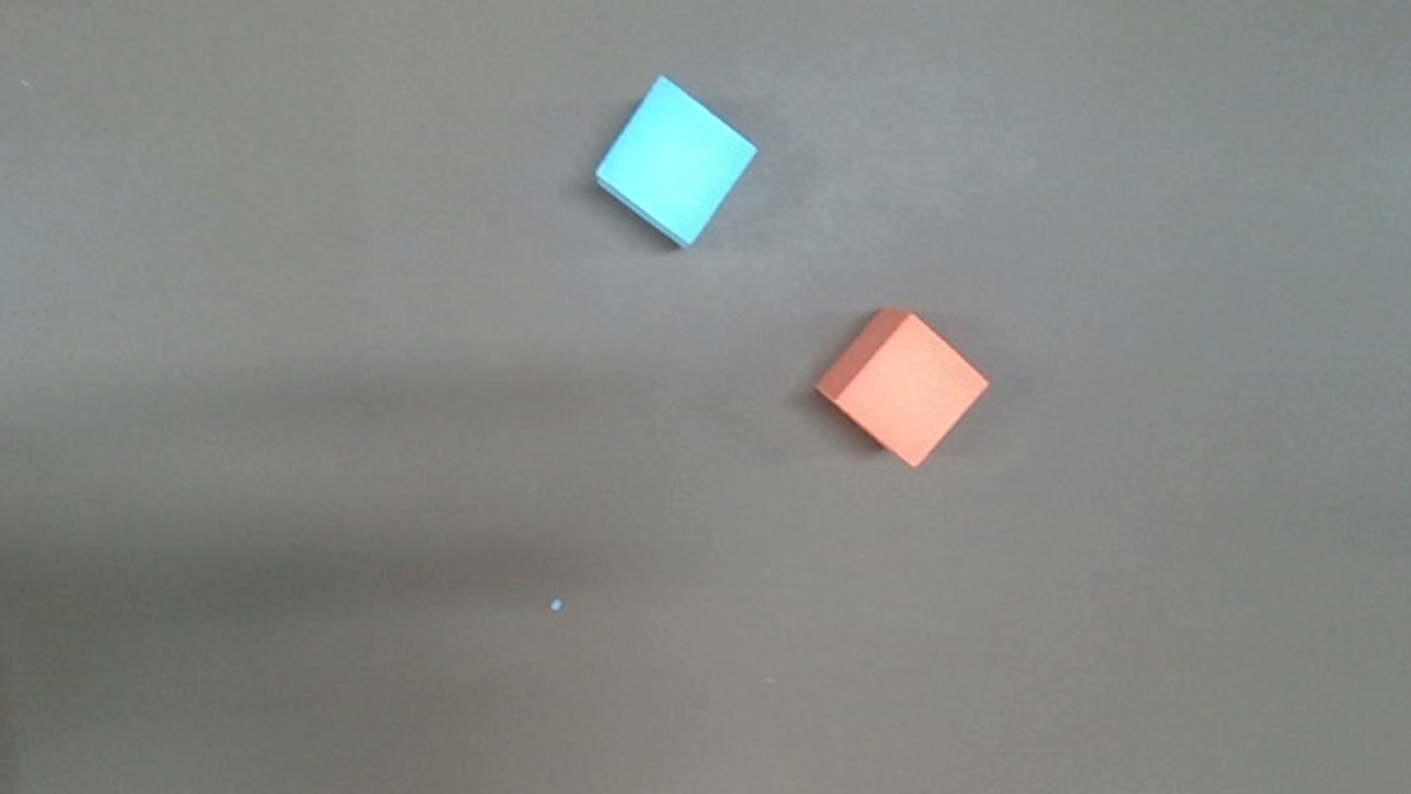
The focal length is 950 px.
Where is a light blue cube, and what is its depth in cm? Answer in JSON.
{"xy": [677, 158], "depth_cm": 48.1}
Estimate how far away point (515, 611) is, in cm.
59.7
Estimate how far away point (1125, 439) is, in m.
0.58
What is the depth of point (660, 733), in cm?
62.2
